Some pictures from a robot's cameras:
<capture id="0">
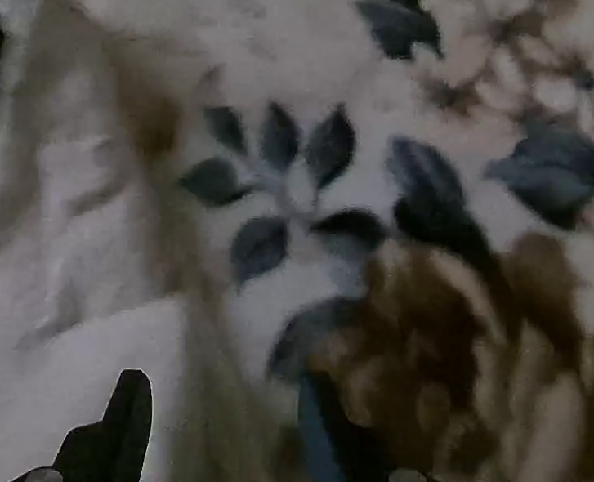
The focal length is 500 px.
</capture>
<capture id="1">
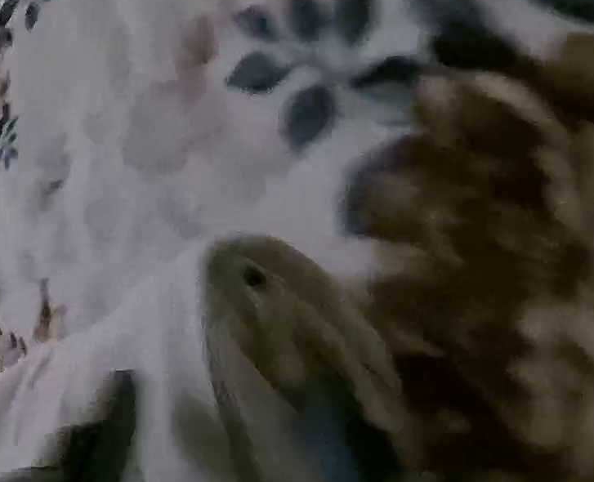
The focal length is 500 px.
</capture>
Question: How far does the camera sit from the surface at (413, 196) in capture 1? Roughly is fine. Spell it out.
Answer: Eighteen centimetres

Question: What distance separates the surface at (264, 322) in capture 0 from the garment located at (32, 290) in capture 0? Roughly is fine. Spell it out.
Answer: Eleven centimetres

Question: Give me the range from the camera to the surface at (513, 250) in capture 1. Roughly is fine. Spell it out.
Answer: Seventeen centimetres

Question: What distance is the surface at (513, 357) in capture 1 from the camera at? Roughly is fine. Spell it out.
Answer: Sixteen centimetres

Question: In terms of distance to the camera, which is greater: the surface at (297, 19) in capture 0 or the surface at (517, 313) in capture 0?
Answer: The surface at (297, 19) in capture 0

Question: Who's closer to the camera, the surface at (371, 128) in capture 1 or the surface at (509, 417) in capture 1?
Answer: The surface at (509, 417) in capture 1

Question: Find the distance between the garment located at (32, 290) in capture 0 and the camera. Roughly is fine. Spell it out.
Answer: Twenty centimetres

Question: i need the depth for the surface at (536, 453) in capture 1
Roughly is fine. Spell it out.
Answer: Fifteen centimetres

